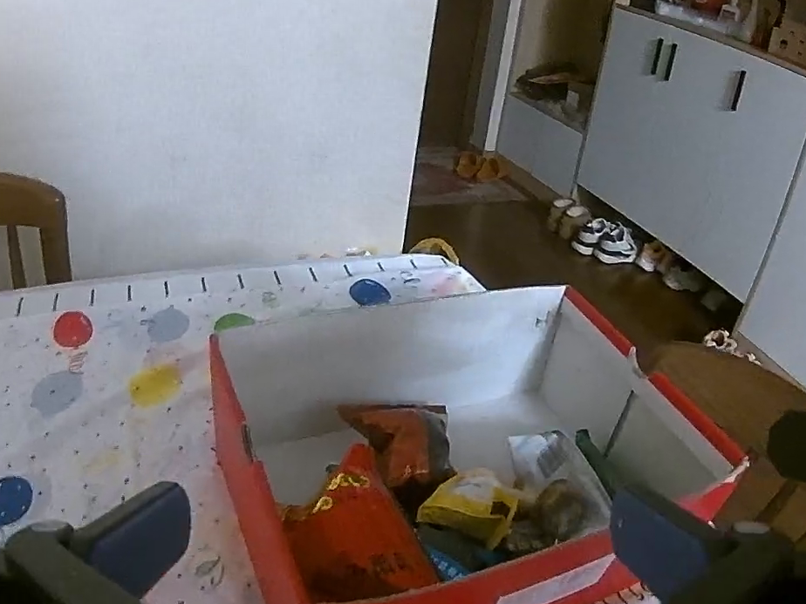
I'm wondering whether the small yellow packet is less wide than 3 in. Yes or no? yes
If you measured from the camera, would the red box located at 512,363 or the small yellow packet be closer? the small yellow packet
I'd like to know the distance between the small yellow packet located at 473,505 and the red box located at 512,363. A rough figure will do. approximately 7 in
